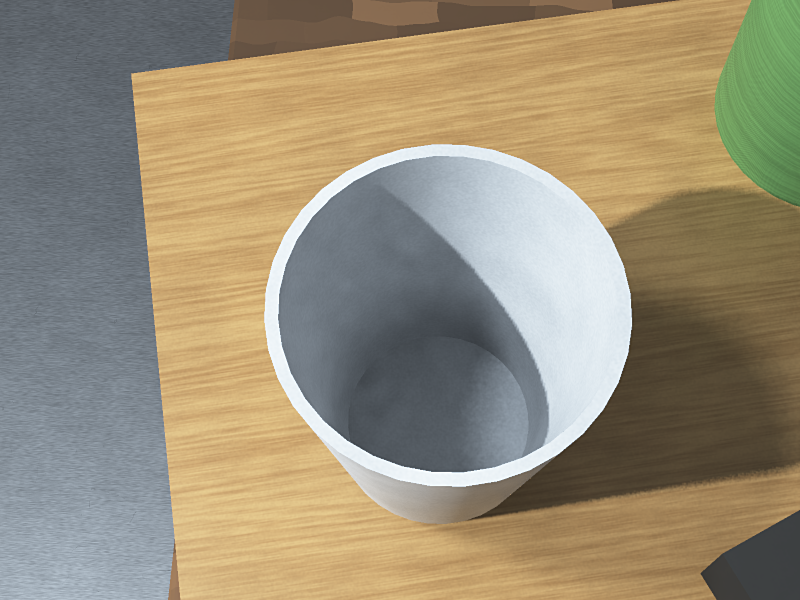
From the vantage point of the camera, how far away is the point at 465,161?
0.311 metres

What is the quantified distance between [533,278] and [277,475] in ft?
0.308

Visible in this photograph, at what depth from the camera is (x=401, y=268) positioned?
350 millimetres

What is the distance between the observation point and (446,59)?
0.425 m

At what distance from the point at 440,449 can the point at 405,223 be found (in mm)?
74

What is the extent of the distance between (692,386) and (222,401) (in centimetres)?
13.4

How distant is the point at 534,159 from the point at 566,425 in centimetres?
12.8

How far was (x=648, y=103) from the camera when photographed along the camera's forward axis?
41.9 cm

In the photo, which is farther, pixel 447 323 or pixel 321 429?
pixel 447 323

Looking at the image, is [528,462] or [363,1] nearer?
[528,462]

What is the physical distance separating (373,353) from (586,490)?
70 mm

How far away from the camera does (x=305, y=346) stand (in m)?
0.323

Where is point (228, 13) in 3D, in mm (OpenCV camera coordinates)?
(-170, -285, 1341)

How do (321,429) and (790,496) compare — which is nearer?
(321,429)

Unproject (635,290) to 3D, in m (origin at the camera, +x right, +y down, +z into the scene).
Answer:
(0.069, -0.003, 0.396)

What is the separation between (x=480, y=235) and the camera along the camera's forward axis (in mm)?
337

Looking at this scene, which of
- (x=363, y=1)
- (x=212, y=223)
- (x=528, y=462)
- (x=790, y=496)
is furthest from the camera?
(x=363, y=1)

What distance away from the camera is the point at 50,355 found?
1.207 metres

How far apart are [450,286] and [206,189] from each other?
0.298ft

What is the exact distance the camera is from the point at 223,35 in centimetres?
133.1

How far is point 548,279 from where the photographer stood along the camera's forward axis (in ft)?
1.092

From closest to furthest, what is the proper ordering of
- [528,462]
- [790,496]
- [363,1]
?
[528,462], [790,496], [363,1]

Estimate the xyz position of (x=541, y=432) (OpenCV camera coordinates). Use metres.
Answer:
(0.037, 0.035, 0.353)
